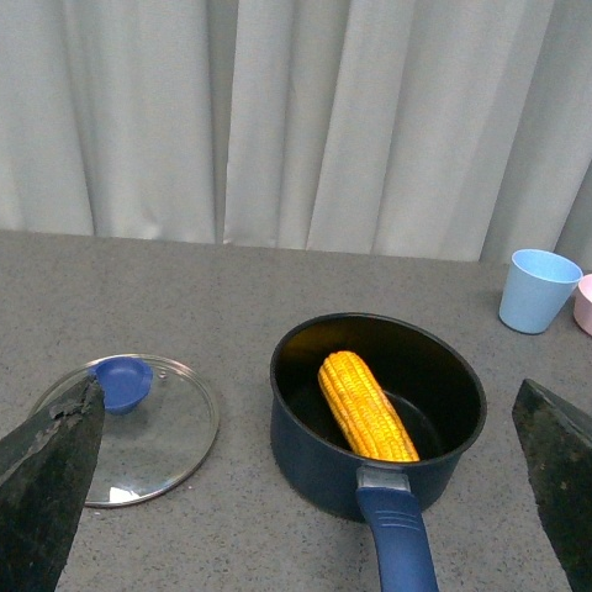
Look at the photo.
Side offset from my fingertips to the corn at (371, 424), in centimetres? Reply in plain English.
The off-center distance of the corn at (371, 424) from the gripper centerline is 7.6 centimetres to the right.

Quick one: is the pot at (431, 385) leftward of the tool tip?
no

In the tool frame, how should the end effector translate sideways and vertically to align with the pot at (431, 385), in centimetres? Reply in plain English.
The sideways and vertical offset from the gripper's axis to the pot at (431, 385) is 14.5 centimetres to the right and 21.9 centimetres down.

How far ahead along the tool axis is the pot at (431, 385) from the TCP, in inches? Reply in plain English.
The forward distance from the fingertips along the gripper's pointing direction to the pot at (431, 385) is 10.6 inches.

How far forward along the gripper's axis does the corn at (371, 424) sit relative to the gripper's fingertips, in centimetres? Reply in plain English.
In the pointing direction, the distance still to close between the jaws and the corn at (371, 424) is 20.2 centimetres.

